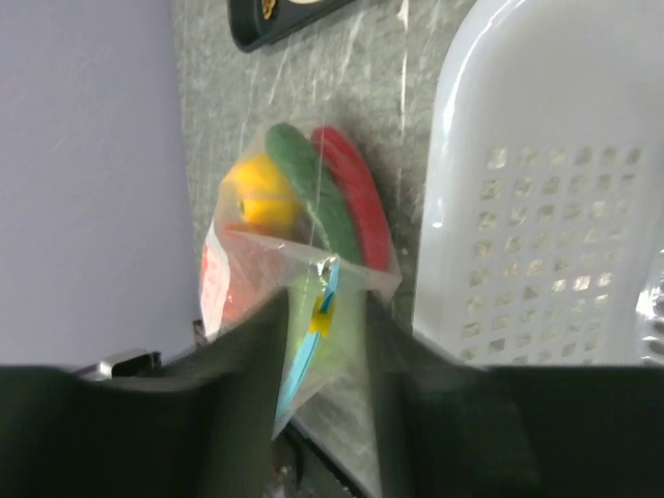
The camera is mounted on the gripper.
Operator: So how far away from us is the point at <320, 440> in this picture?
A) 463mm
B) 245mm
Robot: A) 463mm
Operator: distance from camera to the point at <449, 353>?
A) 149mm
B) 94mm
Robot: A) 149mm
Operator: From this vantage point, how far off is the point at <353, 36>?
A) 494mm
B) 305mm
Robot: B) 305mm
